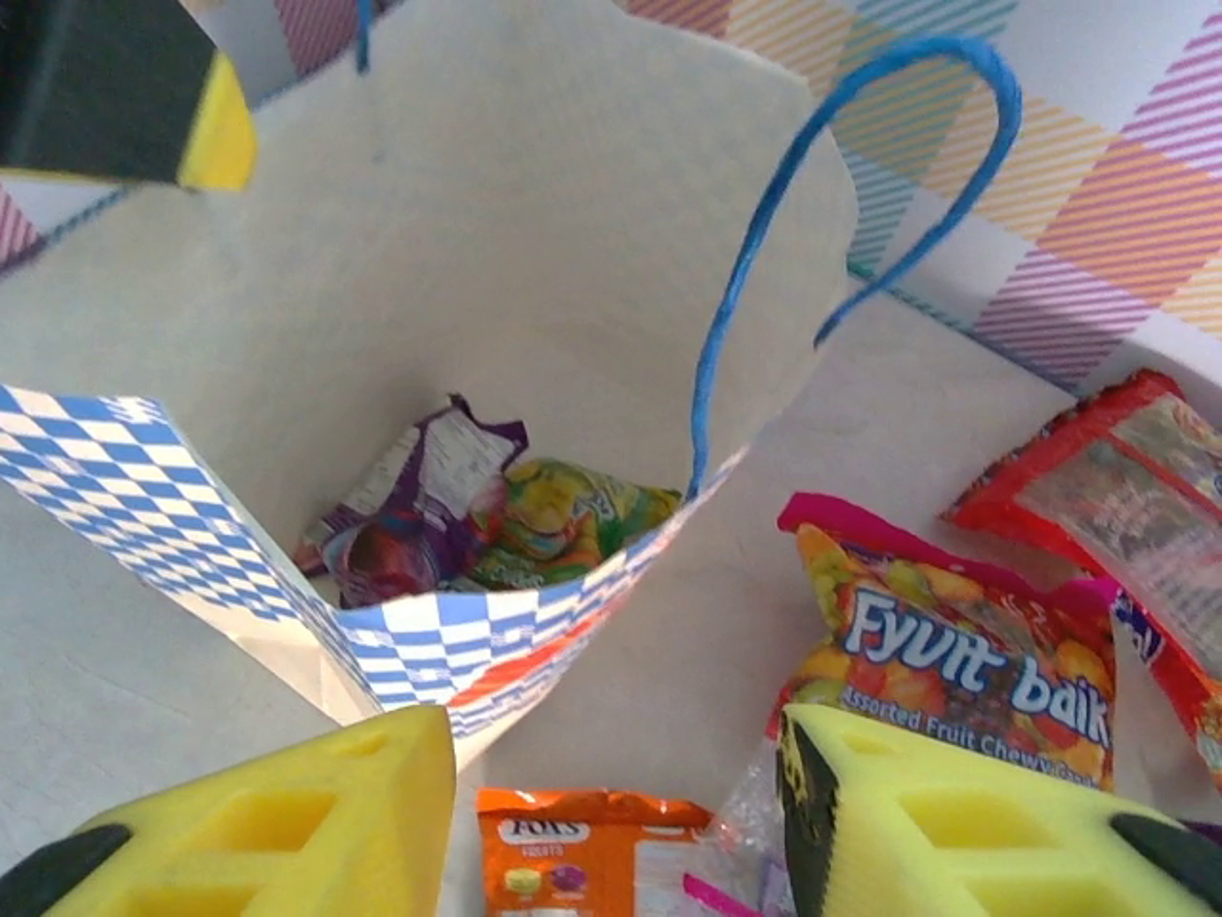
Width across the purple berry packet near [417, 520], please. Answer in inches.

Roughly 4.9 inches.

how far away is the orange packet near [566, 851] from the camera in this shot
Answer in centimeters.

That's 36.0 centimeters.

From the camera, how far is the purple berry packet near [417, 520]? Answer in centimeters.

The purple berry packet near [417, 520] sits about 40.7 centimeters away.

